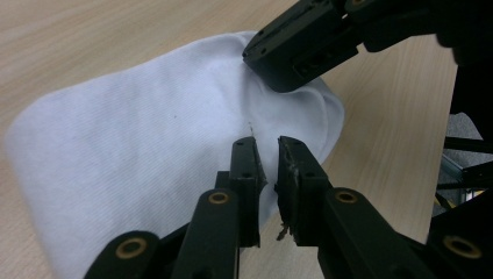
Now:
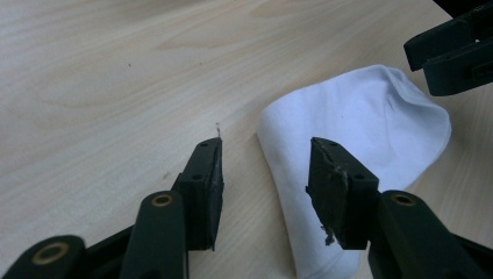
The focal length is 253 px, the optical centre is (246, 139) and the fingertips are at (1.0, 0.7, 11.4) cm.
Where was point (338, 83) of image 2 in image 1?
[167, 64]
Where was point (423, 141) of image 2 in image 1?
[306, 133]
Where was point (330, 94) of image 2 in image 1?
[149, 84]
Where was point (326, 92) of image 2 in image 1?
[137, 81]
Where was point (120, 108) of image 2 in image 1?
out of view
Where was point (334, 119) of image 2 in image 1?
[159, 121]
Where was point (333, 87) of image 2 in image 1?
[154, 73]
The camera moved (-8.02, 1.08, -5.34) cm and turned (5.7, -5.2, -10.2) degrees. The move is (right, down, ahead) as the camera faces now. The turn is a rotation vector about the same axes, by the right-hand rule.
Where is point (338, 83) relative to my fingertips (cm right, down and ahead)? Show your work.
Match in image 1: (167, 64)
Lens distortion: small
With the camera's turn undone = (167, 64) rotated by (-5.7, 5.2, 10.2) degrees = (205, 82)
Shift in x = 205 - 338 = -133 px
Pixels from centre = 205 - 246 = -41 px
Depth = (focal length * move right - pixels from centre * move ahead) / shift = (253 * (-8.02) - (-41) * (-5.34)) / (-133) = (-2029.06 - 218.94) / (-133) = -2248 / (-133) = 16.9 cm
Right of the camera = (x - centre x) * depth / focal length = (338 - 246) * 16.9 / 253 = 6.1 cm
Down from the camera = (y - centre y) * depth / focal length = (83 - 139) * 16.9 / 253 = -3.7 cm
Offset = (right, down, depth) - fingertips = (6.1, -3.7, 16.9) - (1.0, 0.7, 11.4) = (5.1, -4.4, 5.5) cm
Between the fingers? no
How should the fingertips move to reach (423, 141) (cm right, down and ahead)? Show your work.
Match in image 1: (306, 133)
Lens distortion: small
With the camera's turn undone = (306, 133) rotated by (-5.7, 5.2, 10.2) degrees = (329, 171)
Shift in x = 329 - 423 = -94 px
Pixels from centre = 329 - 246 = 83 px
Depth = (focal length * move right - pixels from centre * move ahead) / shift = (253 * (-8.02) - 83 * (-5.34)) / (-94) = (-2029.06 - (-443.22)) / (-94) = -1585.84 / (-94) = 16.9 cm
Right of the camera ≈ 12.0 cm
Down from the camera ≈ 0.1 cm
Offset = (right, down, depth) - fingertips = (12.0, 0.1, 16.9) - (1.0, 0.7, 11.4) = (11.0, -0.6, 5.5) cm
Between the fingers? no
